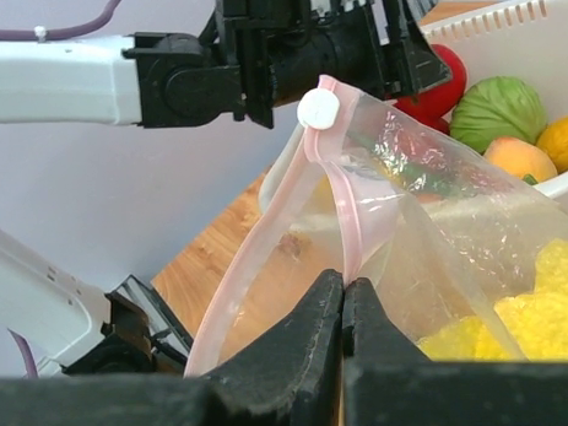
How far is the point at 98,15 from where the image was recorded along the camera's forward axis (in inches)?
29.38

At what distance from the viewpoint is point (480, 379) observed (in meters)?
0.032

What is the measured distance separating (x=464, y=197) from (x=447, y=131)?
1.321 ft

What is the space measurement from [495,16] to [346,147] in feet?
1.387

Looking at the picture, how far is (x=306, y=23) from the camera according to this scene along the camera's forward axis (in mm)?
408

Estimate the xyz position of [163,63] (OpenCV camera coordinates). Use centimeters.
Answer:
(-8.3, -10.7, 39.4)

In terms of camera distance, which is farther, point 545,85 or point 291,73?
point 545,85

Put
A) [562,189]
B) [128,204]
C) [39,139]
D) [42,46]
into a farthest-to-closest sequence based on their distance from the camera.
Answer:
1. [128,204]
2. [39,139]
3. [42,46]
4. [562,189]

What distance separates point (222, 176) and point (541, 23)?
1.805ft

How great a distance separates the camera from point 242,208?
0.835 metres

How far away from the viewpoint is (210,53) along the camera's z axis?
1.359ft

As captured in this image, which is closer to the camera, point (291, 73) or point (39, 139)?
point (291, 73)

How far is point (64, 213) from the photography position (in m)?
0.799

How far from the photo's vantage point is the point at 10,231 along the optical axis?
773 millimetres

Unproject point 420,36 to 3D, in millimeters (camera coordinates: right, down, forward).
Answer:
(126, -162, 472)

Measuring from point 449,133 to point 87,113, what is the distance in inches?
14.10

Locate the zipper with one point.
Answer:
(340,211)

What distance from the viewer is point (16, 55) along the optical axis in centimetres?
38.3
